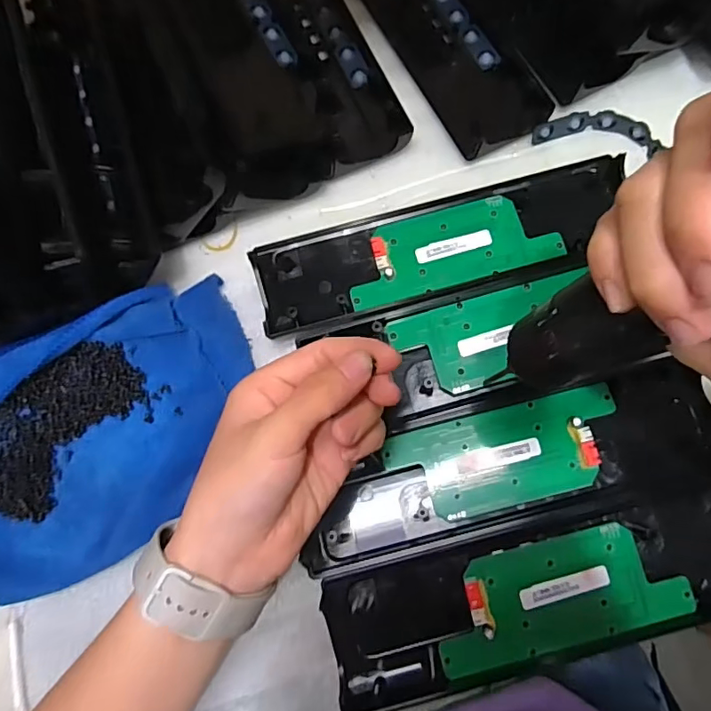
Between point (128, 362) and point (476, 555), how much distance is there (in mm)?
239

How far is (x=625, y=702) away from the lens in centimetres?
41.3

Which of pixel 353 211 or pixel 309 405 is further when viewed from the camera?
pixel 353 211

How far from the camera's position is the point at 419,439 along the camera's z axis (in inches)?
11.97

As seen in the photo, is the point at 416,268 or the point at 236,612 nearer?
the point at 236,612

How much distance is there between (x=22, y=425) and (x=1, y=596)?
9.6 centimetres

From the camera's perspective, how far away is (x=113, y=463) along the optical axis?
332 mm

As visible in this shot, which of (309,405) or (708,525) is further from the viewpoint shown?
(708,525)

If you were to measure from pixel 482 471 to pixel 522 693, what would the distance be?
8.40 inches

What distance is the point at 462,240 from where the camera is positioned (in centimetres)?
33.2

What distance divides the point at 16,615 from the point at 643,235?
0.368m

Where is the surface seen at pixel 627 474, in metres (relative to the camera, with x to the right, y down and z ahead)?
(0.159, 0.069, 0.291)

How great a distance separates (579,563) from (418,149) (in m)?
0.282

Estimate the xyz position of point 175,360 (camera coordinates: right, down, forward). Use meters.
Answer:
(-0.109, 0.003, 0.343)

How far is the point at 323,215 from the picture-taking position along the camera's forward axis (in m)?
0.363

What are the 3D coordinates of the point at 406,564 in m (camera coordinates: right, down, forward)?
(0.030, 0.117, 0.294)

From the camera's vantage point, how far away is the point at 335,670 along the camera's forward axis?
284 mm

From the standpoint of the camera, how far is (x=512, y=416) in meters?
0.302

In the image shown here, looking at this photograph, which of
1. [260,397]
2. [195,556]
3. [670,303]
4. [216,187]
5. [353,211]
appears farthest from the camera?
[353,211]

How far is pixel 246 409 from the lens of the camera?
257 mm

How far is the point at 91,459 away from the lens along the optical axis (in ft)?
1.099

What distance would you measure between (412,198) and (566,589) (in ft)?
0.846

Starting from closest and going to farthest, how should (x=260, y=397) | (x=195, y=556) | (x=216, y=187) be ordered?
1. (x=195, y=556)
2. (x=260, y=397)
3. (x=216, y=187)
